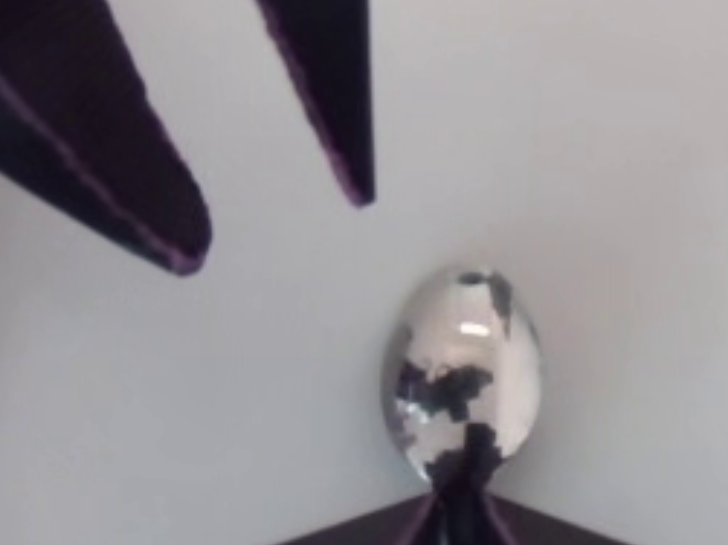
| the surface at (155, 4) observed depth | 17.8 cm |
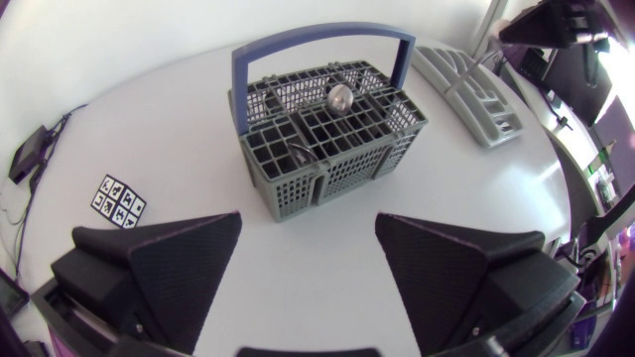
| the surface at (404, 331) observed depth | 21.4 cm |
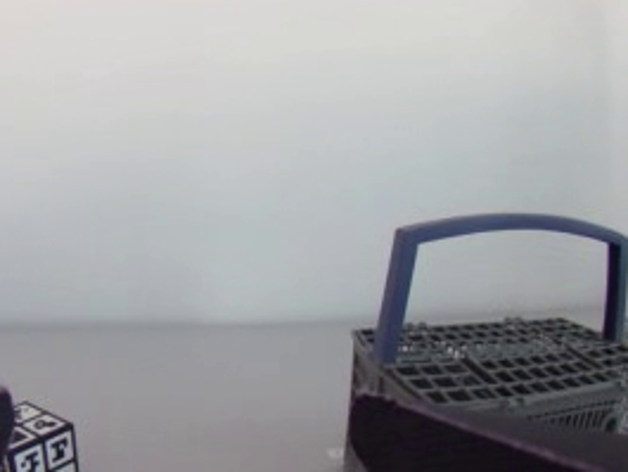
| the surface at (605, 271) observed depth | 98.3 cm |
